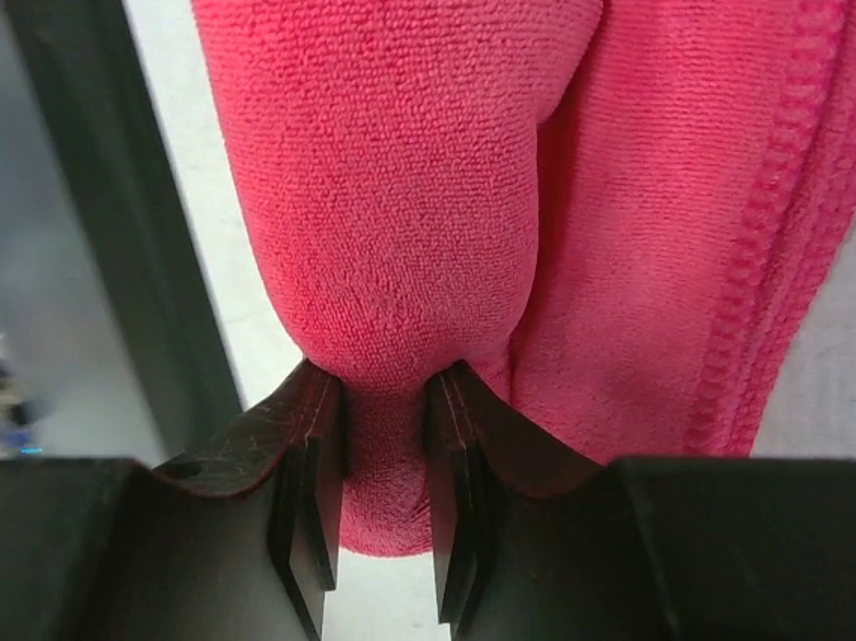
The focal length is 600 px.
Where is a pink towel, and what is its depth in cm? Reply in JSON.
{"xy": [625, 258], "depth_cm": 11.6}
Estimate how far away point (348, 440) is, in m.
0.12
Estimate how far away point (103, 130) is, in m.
0.29
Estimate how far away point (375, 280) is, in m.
0.10
